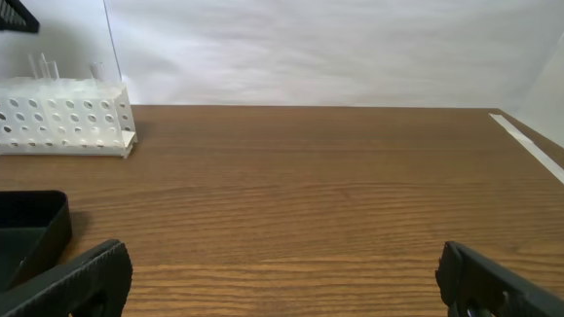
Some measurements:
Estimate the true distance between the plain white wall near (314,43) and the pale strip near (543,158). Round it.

Roughly 0.43m

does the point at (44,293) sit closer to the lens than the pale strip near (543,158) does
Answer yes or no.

Yes

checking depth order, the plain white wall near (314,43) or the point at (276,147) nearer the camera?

The point at (276,147)

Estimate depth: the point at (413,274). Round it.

Roughly 0.30m

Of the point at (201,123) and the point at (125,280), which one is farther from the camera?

The point at (201,123)

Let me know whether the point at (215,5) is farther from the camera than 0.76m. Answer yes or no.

No

